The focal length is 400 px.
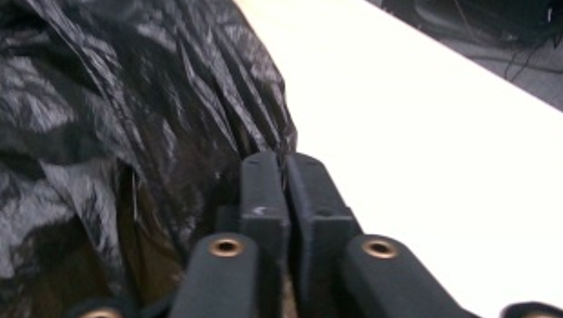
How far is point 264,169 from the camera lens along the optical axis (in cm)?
10.2

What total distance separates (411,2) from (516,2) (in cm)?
33.6

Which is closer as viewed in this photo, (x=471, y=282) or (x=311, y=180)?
(x=311, y=180)

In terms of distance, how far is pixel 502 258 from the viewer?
288 millimetres

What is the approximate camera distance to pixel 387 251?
2.86 inches

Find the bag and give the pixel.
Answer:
(37, 100)

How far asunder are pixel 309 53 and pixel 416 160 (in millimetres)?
183

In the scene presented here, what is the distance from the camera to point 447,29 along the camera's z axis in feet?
5.16

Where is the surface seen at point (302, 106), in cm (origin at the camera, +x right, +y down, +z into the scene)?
(2.0, -5.3, 39.9)

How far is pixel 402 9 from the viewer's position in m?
1.57

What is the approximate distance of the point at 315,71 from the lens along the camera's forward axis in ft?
1.43

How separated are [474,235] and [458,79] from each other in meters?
0.18

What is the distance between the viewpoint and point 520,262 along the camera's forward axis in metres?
0.29

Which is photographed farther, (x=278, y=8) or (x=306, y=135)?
(x=278, y=8)

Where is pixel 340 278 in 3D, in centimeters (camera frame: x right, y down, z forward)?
(1.0, 2.2, 7.3)

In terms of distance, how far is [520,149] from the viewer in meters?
0.35

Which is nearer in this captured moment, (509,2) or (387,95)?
(387,95)

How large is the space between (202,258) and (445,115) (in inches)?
14.24
